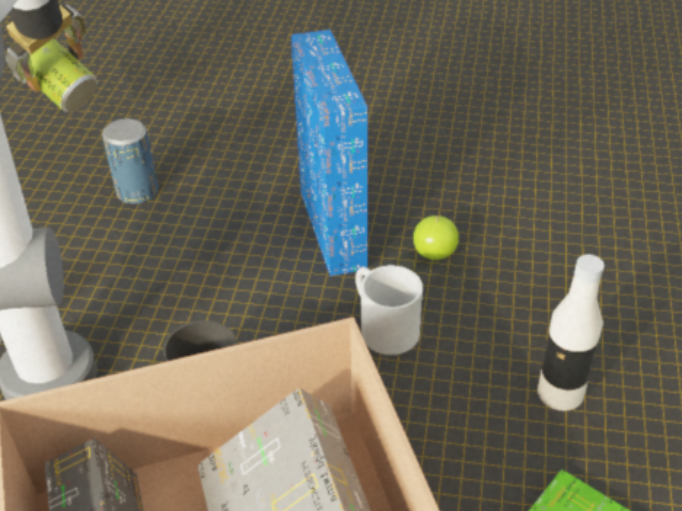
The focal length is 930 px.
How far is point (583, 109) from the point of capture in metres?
1.684

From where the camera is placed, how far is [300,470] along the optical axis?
3.217ft

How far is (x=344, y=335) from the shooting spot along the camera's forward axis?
3.570 feet

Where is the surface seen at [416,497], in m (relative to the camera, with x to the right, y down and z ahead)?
(0.077, 0.248, 0.945)

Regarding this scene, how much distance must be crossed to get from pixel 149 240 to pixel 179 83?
0.438 metres

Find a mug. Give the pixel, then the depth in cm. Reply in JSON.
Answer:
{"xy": [389, 322], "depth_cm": 121.8}

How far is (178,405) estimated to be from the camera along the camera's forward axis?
42.56 inches

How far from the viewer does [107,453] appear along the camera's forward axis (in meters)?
1.047

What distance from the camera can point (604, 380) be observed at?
1219 mm

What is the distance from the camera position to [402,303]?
129.8cm

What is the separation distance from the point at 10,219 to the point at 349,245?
18.86 inches

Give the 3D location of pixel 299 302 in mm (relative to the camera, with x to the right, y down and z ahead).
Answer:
(-59, 67, 1339)

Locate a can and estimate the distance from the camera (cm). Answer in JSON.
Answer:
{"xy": [130, 160], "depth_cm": 144.6}

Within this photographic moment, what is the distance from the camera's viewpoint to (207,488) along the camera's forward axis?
104.9 centimetres
